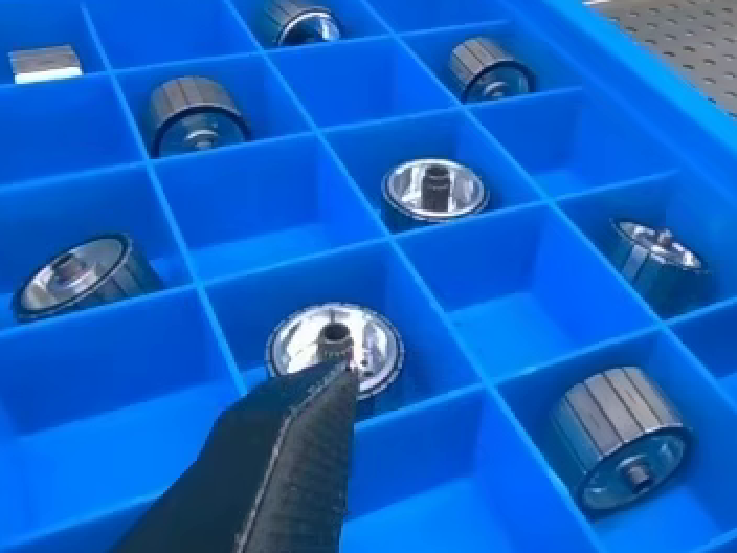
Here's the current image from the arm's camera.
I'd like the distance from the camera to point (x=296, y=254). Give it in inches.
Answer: about 10.3 in
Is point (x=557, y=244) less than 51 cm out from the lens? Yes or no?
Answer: yes
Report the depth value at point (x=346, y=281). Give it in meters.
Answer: about 0.217 m
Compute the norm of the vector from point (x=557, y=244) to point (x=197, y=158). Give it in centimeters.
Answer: about 10.5 cm
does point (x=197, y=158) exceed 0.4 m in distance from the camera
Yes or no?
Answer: no
